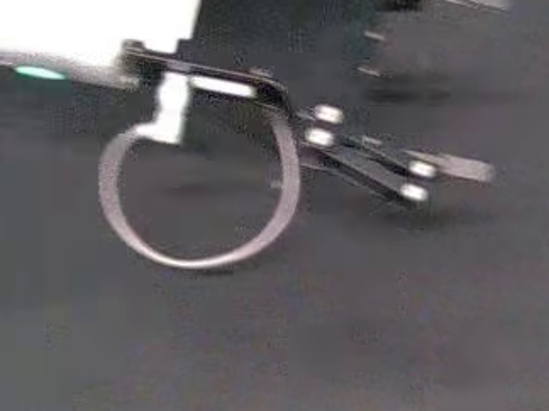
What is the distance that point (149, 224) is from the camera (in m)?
0.35

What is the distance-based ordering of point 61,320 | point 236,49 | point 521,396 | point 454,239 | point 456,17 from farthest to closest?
point 456,17 > point 454,239 > point 61,320 > point 521,396 > point 236,49

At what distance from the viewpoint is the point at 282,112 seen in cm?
28.0

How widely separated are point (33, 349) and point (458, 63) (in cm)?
30.2

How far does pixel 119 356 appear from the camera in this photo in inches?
12.30

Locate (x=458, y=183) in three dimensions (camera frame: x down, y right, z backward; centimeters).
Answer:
(-1.2, 10.5, -37.3)

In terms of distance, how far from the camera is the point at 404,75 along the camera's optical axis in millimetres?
421

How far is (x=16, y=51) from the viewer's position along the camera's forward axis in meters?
0.26

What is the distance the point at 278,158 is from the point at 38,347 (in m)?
0.16

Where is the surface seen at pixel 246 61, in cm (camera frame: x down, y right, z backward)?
(-5.5, -1.0, -26.2)

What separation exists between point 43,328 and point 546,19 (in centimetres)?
37.8

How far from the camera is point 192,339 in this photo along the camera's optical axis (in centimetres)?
31.8

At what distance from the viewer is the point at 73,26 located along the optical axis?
9.93 inches

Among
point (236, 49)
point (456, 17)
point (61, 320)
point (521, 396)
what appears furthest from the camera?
point (456, 17)

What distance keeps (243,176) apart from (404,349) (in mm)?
130

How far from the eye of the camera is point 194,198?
36.4 cm

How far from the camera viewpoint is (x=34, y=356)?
313mm

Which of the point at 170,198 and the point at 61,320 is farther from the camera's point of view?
the point at 170,198

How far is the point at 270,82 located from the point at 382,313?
0.433ft

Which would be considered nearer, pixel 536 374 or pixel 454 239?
pixel 536 374

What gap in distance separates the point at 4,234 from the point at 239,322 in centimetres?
12.9

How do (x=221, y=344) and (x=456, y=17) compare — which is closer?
(x=221, y=344)

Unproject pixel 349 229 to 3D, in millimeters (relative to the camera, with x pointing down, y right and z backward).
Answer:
(13, 40, -354)
